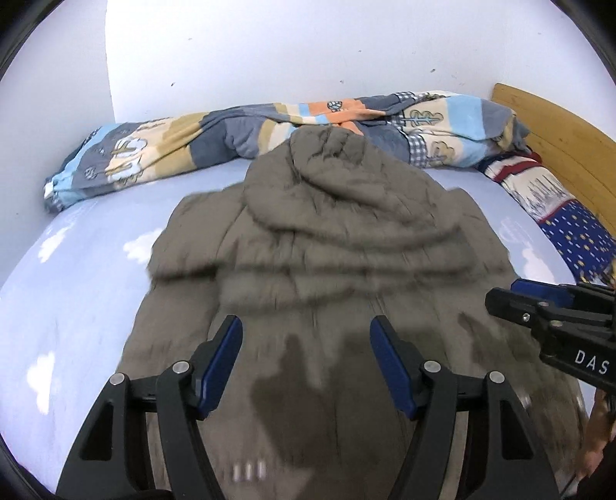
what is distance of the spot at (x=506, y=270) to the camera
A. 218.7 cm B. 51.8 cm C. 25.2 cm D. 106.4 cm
C
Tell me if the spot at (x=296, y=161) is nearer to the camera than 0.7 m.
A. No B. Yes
B
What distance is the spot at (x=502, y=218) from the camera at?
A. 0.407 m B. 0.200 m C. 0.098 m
A
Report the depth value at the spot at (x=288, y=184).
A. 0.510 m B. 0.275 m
B
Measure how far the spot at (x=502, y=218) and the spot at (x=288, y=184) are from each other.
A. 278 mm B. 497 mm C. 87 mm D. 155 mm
B
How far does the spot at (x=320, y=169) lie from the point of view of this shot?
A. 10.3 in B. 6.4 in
A
